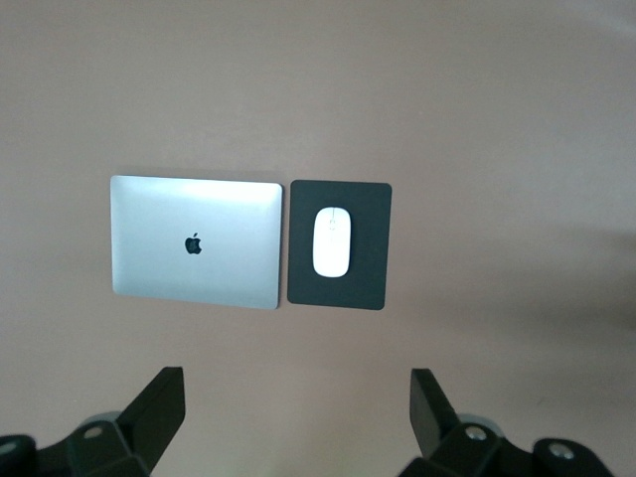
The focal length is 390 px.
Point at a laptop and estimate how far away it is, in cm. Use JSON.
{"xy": [195, 238], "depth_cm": 65.5}
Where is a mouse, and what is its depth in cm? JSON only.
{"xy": [332, 226], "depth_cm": 62.5}
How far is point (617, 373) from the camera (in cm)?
60.6
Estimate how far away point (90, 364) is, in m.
0.72
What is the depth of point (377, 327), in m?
0.64
